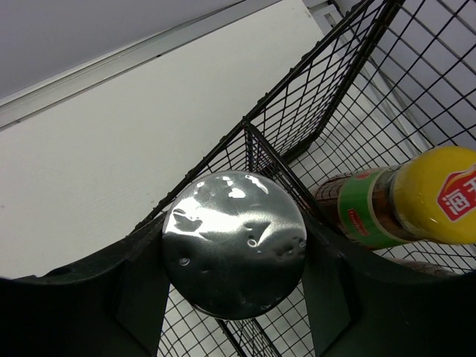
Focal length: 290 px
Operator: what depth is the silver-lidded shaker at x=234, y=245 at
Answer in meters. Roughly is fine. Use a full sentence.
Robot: From the lens, the silver-lidded shaker at x=234, y=245 is about 0.11 m away.
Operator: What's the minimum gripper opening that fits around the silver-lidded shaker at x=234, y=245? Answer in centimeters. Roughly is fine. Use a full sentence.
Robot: The real width of the silver-lidded shaker at x=234, y=245 is roughly 6 cm.
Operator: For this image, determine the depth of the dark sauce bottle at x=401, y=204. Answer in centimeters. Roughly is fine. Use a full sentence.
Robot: From the viewpoint of this photo, the dark sauce bottle at x=401, y=204 is 10 cm away.
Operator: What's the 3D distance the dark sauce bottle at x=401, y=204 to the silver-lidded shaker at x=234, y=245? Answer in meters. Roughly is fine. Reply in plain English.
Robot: Straight-line distance, the dark sauce bottle at x=401, y=204 to the silver-lidded shaker at x=234, y=245: 0.06 m.
